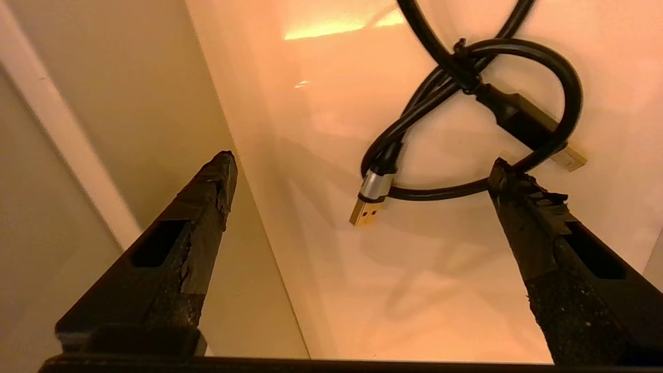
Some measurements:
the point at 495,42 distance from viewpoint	0.108 m.
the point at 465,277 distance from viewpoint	0.172 m.
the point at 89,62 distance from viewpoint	0.096 m.
